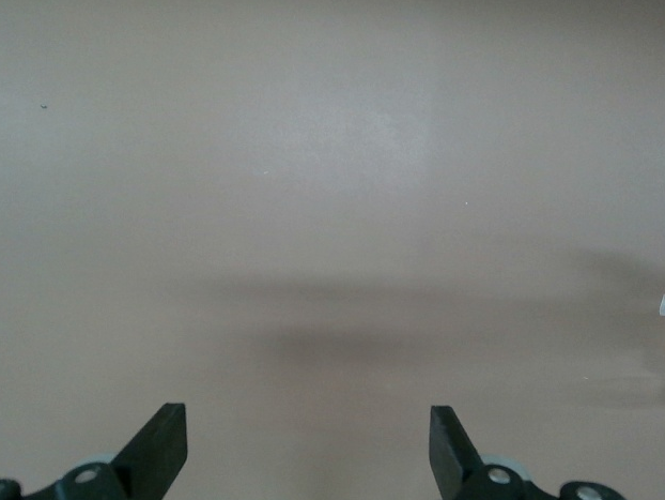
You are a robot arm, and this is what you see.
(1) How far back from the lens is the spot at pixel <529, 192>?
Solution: 554 millimeters.
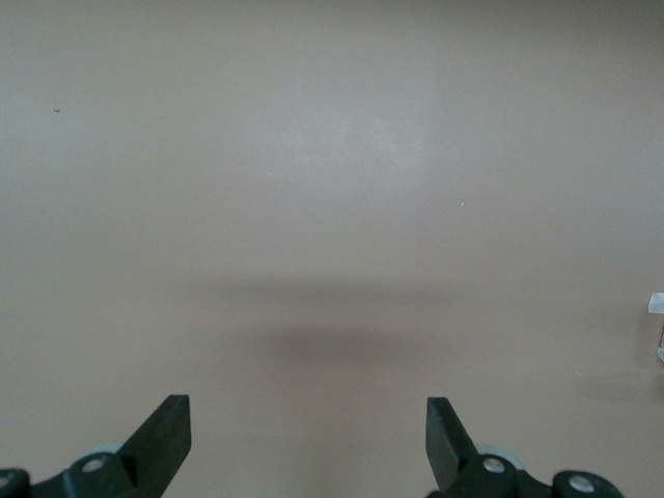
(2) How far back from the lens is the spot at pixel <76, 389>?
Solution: 625 millimeters.
